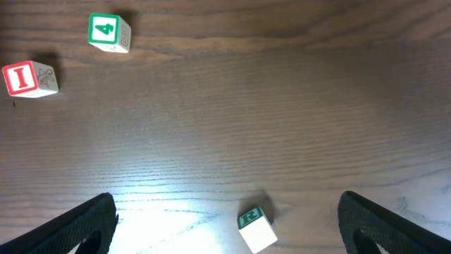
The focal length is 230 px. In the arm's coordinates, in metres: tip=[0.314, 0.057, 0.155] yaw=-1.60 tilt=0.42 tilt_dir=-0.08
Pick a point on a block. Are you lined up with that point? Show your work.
Block: pixel (30, 77)
Going straight down, the gripper lands at: (221, 156)
Gap right in the picture ~ -0.188 m
Gap up in the picture ~ 0.082 m
Picture right, in the arm's axes = (cos(yaw), sin(yaw)) = (cos(-1.60), sin(-1.60)) = (-0.029, -1.000)
Picture up, in the arm's axes = (-sin(yaw), cos(yaw)) = (1.000, -0.029)
Move = gap right * picture right + gap up * picture up = -0.188 * (-0.029, -1.000) + 0.082 * (1.000, -0.029) = (0.087, 0.186) m
New position = tip + move = (0.314, 0.057) + (0.087, 0.186) = (0.401, 0.243) m
Distance to move = sqrt(0.087**2 + 0.186**2) = 0.205 m
Lined up (within 0.02 m)? 0.205 >= 0.02, so no
